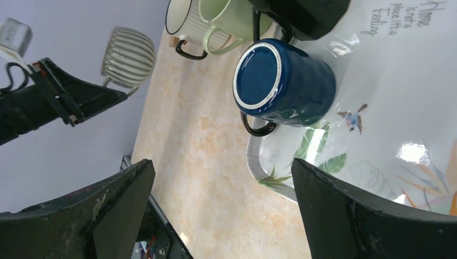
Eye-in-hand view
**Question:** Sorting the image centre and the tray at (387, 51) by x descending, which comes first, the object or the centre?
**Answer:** the object

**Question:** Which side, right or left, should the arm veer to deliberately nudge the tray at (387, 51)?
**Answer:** right

